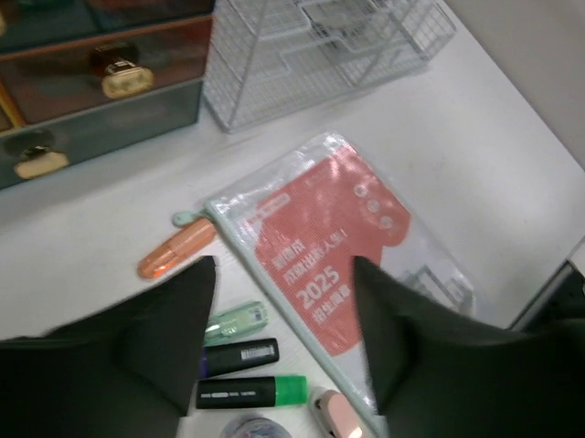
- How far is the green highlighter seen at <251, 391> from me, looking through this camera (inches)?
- 12.9 inches
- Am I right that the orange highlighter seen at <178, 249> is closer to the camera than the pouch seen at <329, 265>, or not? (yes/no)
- yes
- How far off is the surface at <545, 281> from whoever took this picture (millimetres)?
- 519 millimetres
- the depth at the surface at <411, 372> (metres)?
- 0.077 metres
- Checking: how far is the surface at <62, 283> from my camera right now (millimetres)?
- 323 millimetres
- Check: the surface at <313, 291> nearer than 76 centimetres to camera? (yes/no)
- yes
